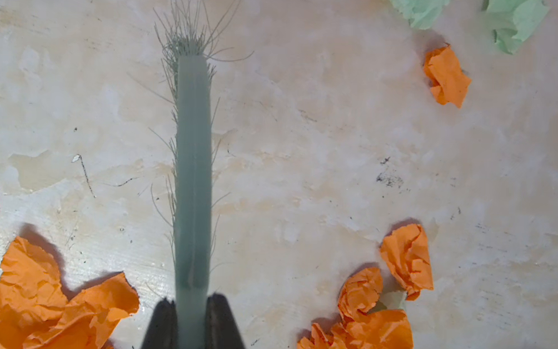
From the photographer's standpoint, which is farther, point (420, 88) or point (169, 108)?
point (420, 88)

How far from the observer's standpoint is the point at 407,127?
368 millimetres

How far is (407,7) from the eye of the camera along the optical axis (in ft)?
1.114

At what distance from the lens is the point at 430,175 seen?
1.269 ft

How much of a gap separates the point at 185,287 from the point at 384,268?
0.313 metres

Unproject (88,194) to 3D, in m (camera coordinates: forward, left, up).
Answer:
(0.275, 0.150, -0.016)

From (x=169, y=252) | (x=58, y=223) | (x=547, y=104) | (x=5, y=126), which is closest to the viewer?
(x=5, y=126)

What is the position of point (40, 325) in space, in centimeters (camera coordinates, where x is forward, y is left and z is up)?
(27.8, 18.5, -11.1)

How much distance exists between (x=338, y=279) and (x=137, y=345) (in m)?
0.182

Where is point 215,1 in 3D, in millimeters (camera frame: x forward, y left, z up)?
(280, 50, 129)

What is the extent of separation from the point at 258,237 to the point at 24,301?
0.192 meters

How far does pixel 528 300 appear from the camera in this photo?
45.4cm

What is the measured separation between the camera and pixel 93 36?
0.250m

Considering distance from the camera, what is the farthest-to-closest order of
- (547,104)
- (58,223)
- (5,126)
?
(547,104) → (58,223) → (5,126)

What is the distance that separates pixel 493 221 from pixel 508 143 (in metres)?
0.070

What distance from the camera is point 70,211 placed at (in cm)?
27.3

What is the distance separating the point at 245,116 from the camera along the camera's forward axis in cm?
31.0

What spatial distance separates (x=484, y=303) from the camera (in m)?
0.437

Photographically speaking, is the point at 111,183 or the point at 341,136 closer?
the point at 111,183

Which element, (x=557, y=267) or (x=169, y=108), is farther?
(x=557, y=267)

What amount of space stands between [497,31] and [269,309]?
0.304m

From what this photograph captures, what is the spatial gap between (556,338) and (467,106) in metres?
0.241

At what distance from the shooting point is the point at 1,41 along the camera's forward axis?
0.227 m
